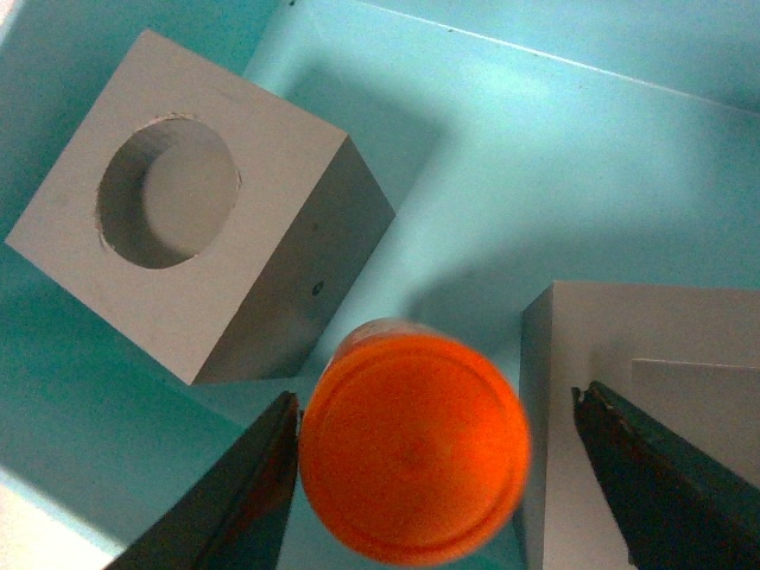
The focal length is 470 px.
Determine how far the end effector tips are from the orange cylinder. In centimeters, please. About 1.5 centimetres.
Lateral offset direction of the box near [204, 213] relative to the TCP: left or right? Left.
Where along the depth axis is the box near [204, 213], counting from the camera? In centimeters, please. About 15.9 centimetres.
